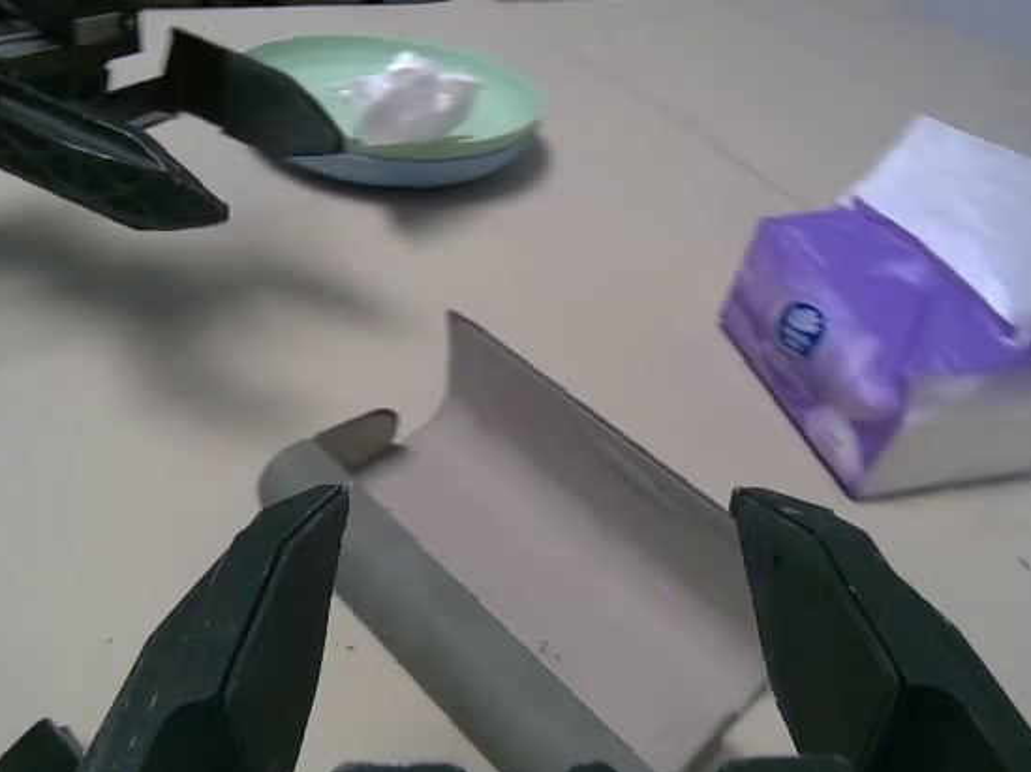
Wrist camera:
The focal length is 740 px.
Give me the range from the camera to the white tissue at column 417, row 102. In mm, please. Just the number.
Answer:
357
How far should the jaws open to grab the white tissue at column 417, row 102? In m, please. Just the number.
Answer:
0.044
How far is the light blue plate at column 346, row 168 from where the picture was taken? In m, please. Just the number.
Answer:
0.388
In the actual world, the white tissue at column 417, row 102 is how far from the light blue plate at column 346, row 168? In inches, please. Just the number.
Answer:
2.1
